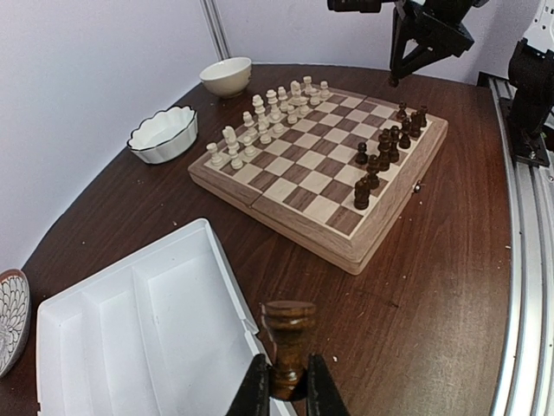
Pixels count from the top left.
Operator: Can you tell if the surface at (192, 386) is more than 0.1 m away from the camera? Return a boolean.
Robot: True
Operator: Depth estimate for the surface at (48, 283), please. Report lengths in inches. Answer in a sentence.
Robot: Looking through the camera, the surface at (48, 283) is about 13.9 in away.
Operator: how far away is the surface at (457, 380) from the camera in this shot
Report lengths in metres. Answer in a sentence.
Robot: Relative to the camera, the surface at (457, 380) sits at a depth of 0.196 m.
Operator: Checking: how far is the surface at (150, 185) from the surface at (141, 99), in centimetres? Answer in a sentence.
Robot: The direct distance between the surface at (150, 185) and the surface at (141, 99) works out to 29.1 cm.
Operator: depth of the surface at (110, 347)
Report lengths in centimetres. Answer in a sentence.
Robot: The camera is separated from the surface at (110, 347) by 26.9 cm.
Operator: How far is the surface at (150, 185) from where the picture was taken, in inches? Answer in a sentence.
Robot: The surface at (150, 185) has a depth from the camera of 17.6 in.
